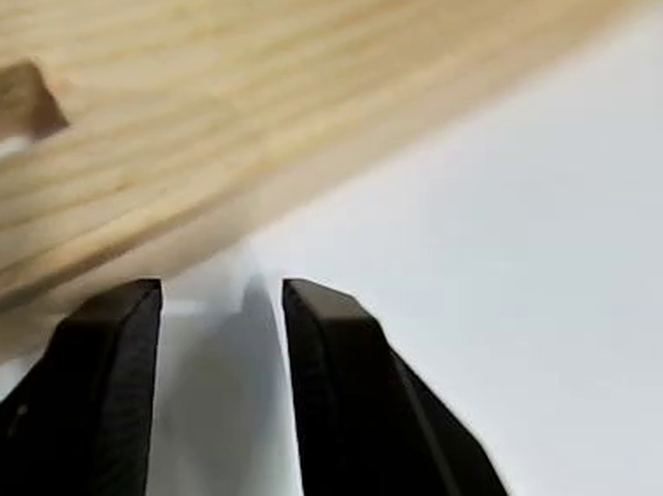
The estimated depth of pixel column 250, row 134 from the camera is 0.10 m.
Measured from the camera, pixel column 146, row 208 is 0.09 m away.
The distance from the camera to pixel column 217, row 174 is 0.10 m.
The camera sees pixel column 155, row 49 at a depth of 0.10 m.
A straight line from pixel column 146, row 208 to pixel column 221, row 9 would be 0.05 m long.
The 3D distance between pixel column 217, row 174 and pixel column 334, row 328 comes to 0.04 m.
